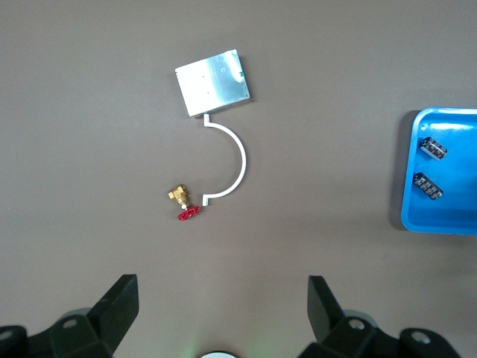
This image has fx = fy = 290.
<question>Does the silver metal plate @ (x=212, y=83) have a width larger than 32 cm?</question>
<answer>Nope.</answer>
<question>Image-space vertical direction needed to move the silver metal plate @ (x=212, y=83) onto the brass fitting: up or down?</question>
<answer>down</answer>
